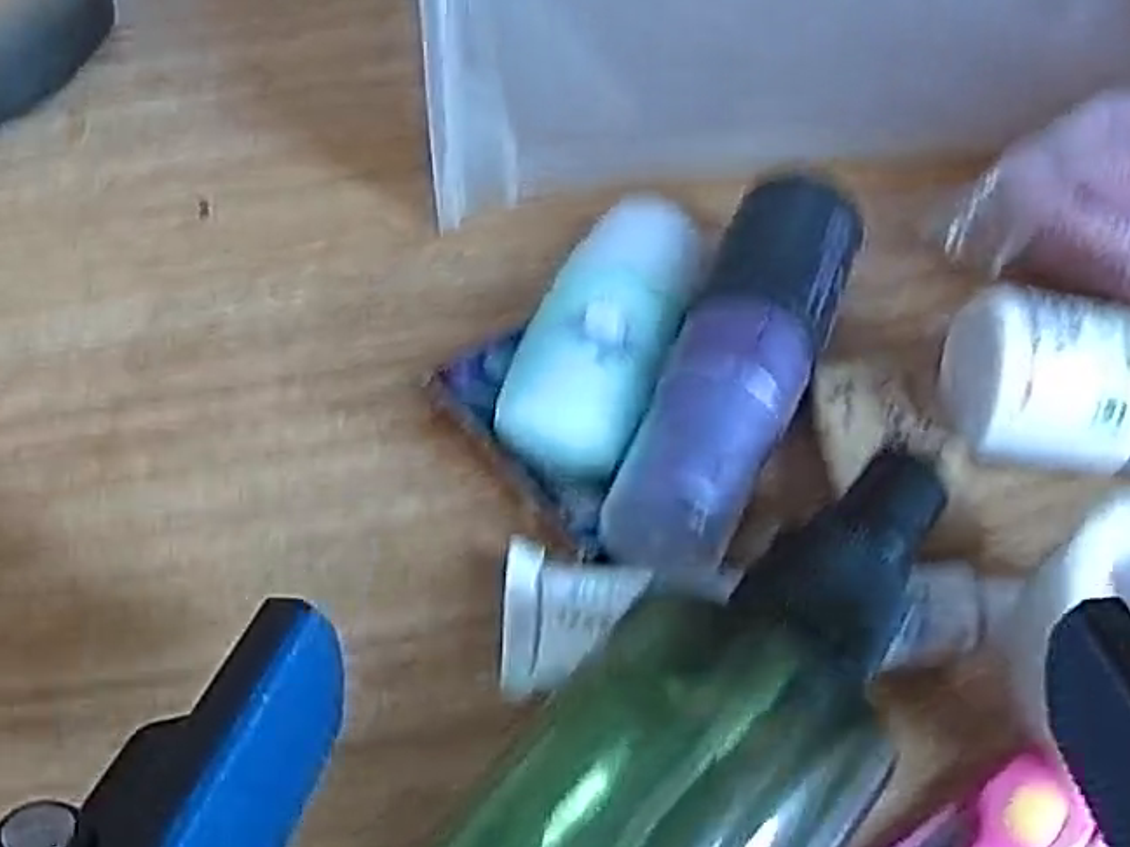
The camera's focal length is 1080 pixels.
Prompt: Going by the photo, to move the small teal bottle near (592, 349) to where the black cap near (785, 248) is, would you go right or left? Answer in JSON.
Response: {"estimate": "right"}

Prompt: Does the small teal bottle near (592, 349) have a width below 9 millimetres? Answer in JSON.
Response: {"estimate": false}

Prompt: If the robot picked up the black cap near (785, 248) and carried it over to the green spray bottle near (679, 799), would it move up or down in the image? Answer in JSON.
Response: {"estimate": "down"}

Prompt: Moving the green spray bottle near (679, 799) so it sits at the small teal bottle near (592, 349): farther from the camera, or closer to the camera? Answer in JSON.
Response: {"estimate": "farther"}

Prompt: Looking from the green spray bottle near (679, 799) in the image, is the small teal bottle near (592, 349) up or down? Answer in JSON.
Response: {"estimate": "up"}

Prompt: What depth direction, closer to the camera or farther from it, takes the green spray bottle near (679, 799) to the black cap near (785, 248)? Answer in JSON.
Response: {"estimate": "farther"}

